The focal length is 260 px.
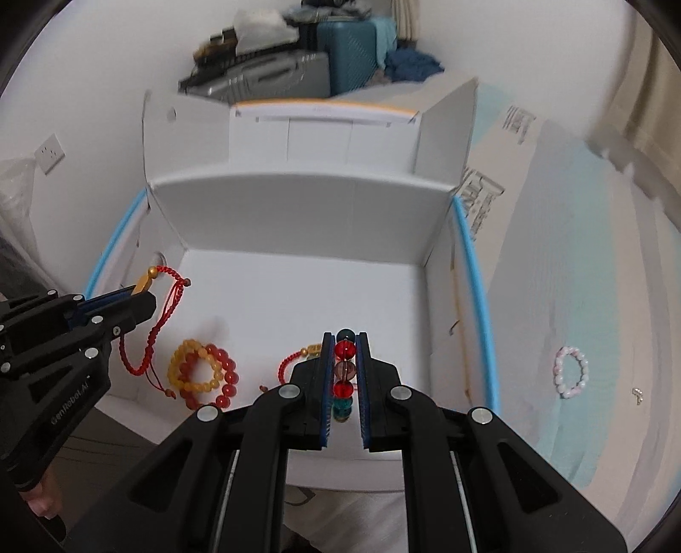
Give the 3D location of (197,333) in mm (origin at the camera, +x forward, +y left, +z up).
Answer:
(260, 171, -64)

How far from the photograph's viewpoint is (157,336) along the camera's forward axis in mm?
254

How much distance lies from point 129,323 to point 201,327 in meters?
0.168

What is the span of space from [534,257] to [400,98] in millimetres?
626

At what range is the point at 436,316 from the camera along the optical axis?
0.825 ft

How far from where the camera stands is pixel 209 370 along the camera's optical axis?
0.776ft

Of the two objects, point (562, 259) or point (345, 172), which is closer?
point (345, 172)

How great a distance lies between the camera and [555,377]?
22.9 cm

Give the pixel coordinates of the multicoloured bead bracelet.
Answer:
[344,369]

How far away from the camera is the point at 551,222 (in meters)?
0.390

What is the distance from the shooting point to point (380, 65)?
772 millimetres

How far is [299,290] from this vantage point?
0.295 metres

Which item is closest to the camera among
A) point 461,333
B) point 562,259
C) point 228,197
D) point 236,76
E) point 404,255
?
point 461,333

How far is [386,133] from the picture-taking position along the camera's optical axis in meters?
0.399

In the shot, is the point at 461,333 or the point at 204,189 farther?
the point at 204,189

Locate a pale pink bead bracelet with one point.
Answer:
(571,371)

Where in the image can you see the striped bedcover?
(575, 264)

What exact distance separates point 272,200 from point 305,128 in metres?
0.234

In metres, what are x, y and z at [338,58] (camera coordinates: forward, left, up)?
(0.641, 0.029, 0.716)

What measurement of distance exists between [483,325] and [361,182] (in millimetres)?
157
